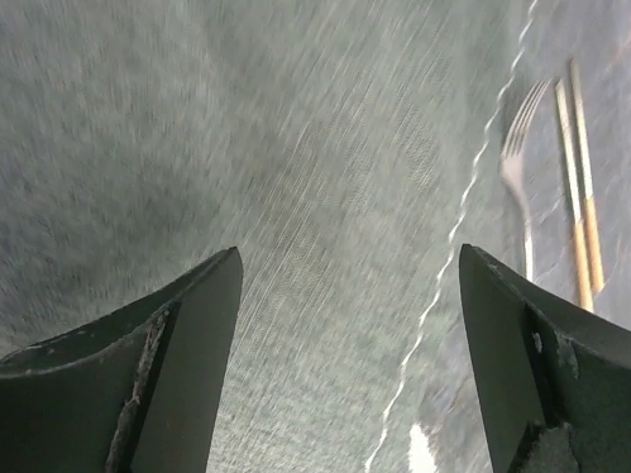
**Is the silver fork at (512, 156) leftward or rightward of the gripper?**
right

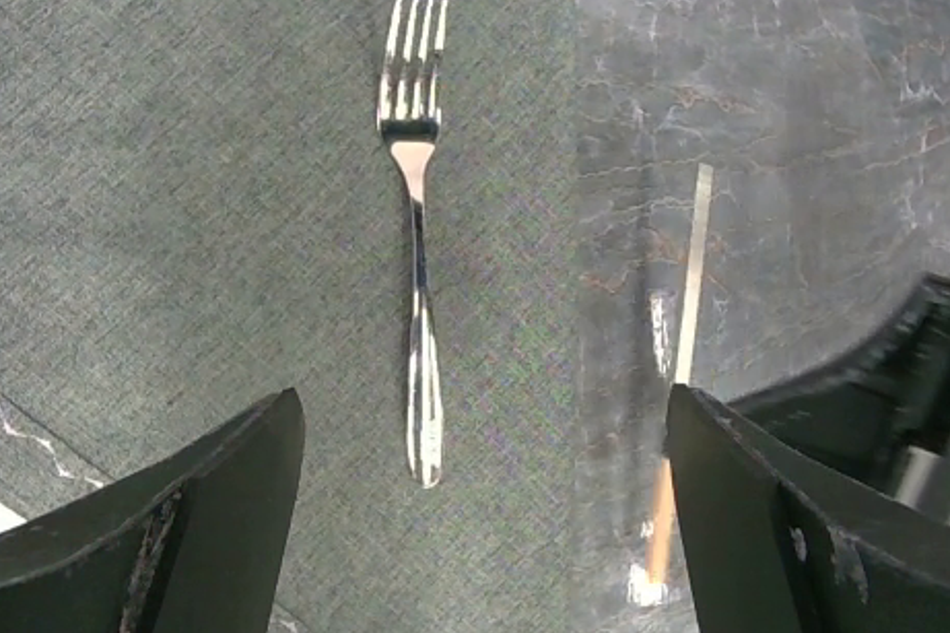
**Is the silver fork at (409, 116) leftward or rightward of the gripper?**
left

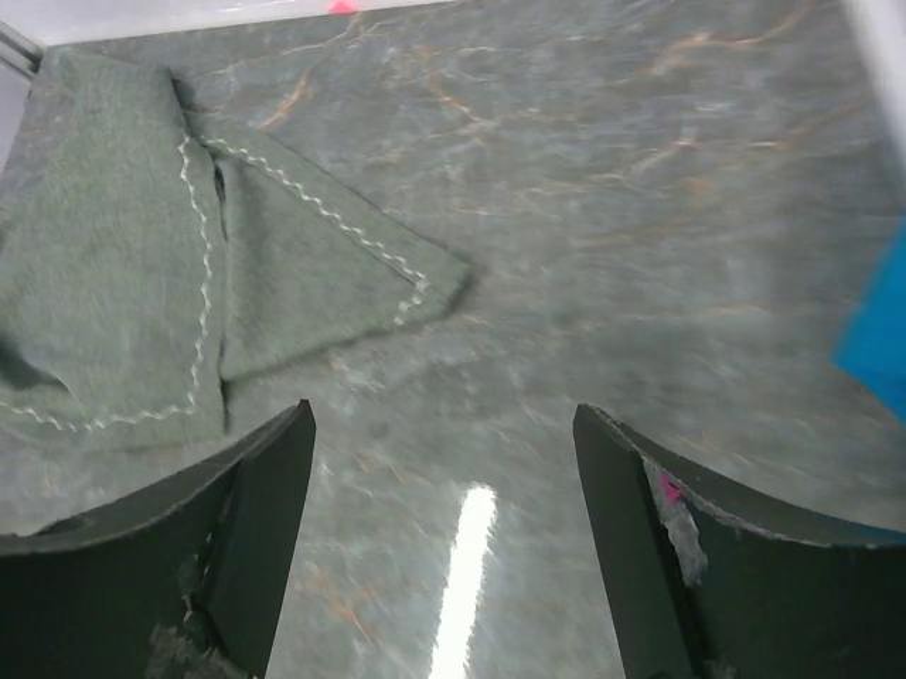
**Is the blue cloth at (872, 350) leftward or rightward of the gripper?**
right

